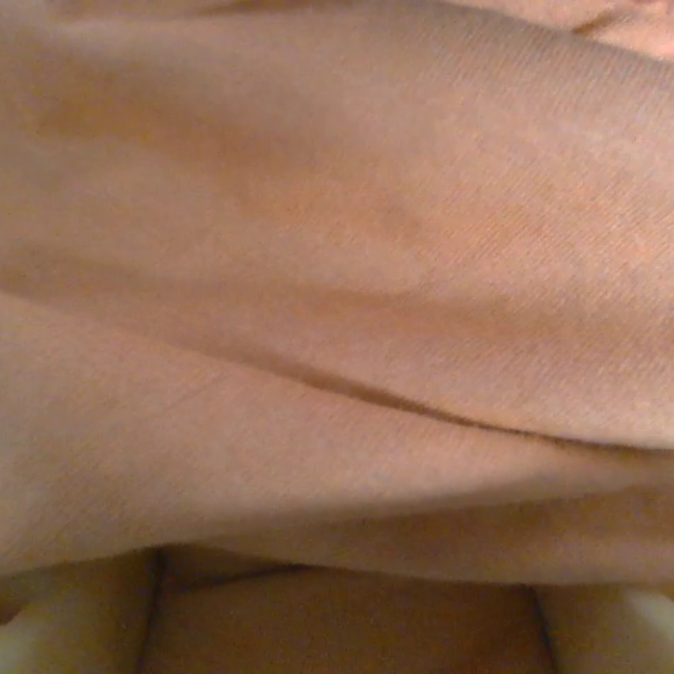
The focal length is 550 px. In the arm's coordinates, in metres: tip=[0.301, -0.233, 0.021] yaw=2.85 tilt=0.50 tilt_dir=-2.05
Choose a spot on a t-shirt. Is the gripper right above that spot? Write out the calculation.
T-shirt: at (329, 281)
Going straight down, the gripper lands at: (343, 538)
Offset right in the image ≈ -0.003 m
Offset up in the image ≈ 0.042 m
Image right, in the arm's axes = (cos(yaw), sin(yaw)) = (cos(2.85), sin(2.85)) = (-0.958, 0.287)
Image up, in the arm's axes = (-sin(yaw), cos(yaw)) = (-0.287, -0.958)
Move = offset right × image right + offset up × image up = -0.003 × (-0.958, 0.287) + 0.042 × (-0.287, -0.958) = (-0.009, -0.041) m
New position = tip + move = (0.301, -0.233) + (-0.009, -0.041) = (0.292, -0.274) m
Distance to move = √((-0.009)² + (-0.041)²) = 0.042 m
Lined up (within 0.02 m)? 0.042 ≥ 0.02, so no
